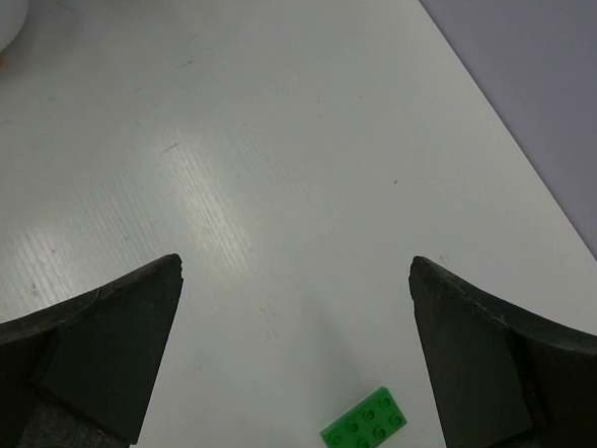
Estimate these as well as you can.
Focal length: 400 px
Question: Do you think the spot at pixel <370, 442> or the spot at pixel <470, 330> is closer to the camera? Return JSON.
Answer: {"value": "spot at pixel <470, 330>"}

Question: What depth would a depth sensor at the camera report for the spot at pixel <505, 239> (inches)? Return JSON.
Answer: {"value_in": 15}

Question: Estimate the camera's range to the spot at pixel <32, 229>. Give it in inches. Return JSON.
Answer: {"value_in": 12}

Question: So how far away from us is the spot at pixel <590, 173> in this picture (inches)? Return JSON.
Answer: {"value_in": 14}

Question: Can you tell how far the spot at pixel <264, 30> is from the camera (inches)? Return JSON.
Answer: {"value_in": 15}

